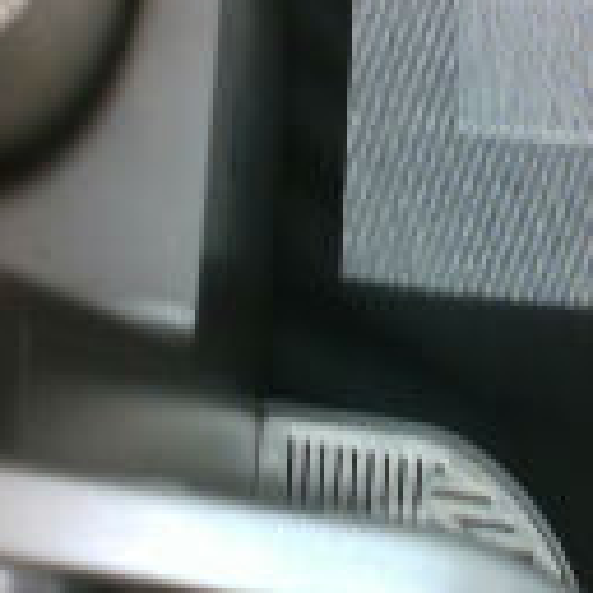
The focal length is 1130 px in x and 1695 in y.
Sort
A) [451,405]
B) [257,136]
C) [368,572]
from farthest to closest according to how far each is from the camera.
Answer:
[451,405], [257,136], [368,572]

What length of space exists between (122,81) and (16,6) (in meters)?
0.050

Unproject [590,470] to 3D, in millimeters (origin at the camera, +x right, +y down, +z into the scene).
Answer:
(107, 42, 407)

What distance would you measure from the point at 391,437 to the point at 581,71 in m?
0.118

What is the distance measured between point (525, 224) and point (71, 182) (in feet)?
0.608

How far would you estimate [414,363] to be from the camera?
41.6 centimetres

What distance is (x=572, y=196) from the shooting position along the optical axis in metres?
0.417

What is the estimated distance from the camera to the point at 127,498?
0.443 ft

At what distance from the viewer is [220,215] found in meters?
0.315

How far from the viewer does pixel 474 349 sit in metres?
0.415

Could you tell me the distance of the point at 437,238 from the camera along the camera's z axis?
42.1cm

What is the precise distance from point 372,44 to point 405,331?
0.241ft

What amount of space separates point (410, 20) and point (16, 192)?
0.589 feet

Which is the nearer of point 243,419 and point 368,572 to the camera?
point 368,572

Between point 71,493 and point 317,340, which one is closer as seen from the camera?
point 71,493

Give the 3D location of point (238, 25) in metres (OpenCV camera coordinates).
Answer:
(-0.016, -0.050, 0.325)

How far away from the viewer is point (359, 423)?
40.3cm

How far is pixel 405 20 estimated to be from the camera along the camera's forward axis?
43.0 cm

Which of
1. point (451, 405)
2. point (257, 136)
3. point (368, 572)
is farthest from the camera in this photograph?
point (451, 405)

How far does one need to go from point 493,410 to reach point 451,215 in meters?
0.051

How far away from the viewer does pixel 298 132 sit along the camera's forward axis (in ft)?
1.408

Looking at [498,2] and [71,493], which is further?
[498,2]

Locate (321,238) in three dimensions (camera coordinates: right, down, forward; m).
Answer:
(0.009, -0.014, 0.424)
